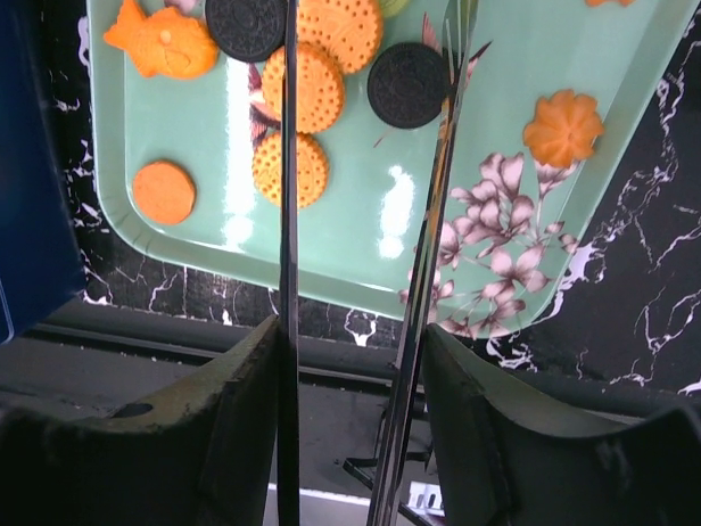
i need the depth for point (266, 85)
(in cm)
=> Around 25.3 cm.
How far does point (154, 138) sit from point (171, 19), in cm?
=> That's roughly 7.4 cm.
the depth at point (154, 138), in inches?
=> Estimated at 11.4 in.
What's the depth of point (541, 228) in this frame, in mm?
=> 284 mm, roughly.
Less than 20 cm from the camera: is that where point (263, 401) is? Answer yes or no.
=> yes
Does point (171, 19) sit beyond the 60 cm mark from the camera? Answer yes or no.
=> no
